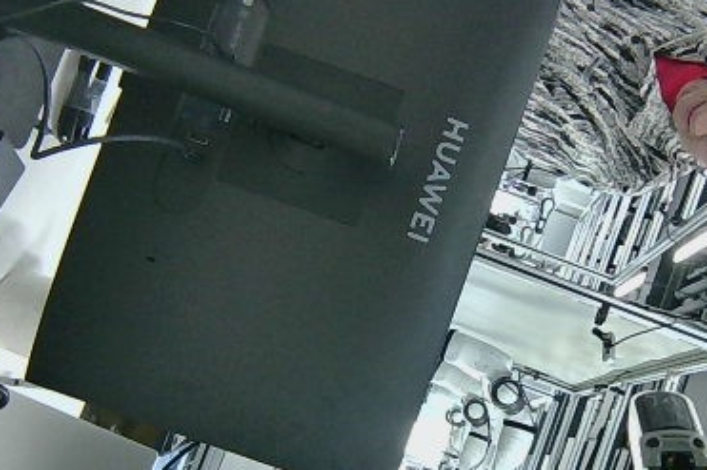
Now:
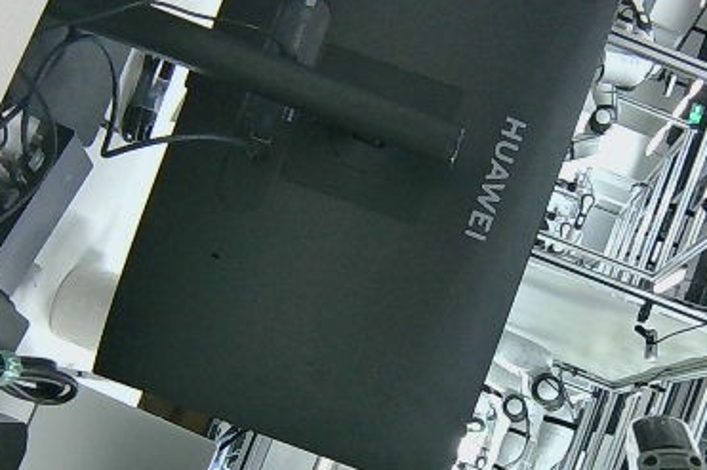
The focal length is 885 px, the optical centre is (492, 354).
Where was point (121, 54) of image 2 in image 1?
[52, 53]
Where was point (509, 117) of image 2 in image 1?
[450, 117]
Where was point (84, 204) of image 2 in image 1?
[17, 208]
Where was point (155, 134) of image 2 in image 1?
[91, 135]
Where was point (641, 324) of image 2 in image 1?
[598, 327]
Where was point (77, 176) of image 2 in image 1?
[7, 178]
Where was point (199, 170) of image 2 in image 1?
[134, 171]
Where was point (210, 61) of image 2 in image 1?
[143, 61]
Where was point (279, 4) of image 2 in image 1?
[215, 4]
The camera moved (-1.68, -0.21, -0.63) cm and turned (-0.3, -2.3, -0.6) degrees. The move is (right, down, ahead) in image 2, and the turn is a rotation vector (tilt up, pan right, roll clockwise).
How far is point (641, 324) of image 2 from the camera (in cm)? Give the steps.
Same point in image 1: (598, 327)
Lens distortion: small
Corrected for the turn = (598, 327) rotated by (0.3, 2.3, 0.6) degrees = (635, 323)
Disparity in x = 635 - 641 = -6 px, too small to triangulate
Depth by eye ≈ 232.2 cm
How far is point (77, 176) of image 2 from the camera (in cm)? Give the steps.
Same point in image 1: (7, 178)
Lens distortion: small
Corrected for the turn = (7, 178) rotated by (0.3, 2.3, 0.6) degrees = (54, 172)
Disparity in x = 54 - 77 = -23 px
Pixels from centre = 54 - 492 = -438 px
Depth = (focal length · move right - pixels from centre · move ahead) / disparity = (885 · (-1.68) - (-438) · (-0.63)) / (-23) = (-1486.8 - 275.94) / (-23) = -1762.74 / (-23) = 76.6 cm
